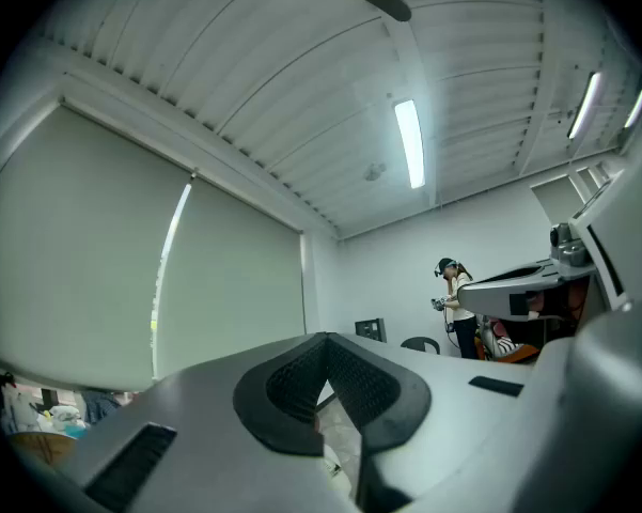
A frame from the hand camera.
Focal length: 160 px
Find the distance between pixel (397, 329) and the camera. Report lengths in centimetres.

It's roughly 246.2 centimetres from the lens.

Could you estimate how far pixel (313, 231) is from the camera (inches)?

106.9 inches from the camera.

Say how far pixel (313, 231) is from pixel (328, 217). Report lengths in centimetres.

Roughly 48.4 centimetres in a straight line.

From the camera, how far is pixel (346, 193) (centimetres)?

Roughly 240.9 centimetres from the viewpoint.

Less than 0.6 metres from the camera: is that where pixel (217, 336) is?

No.

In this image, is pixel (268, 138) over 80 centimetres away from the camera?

Yes.

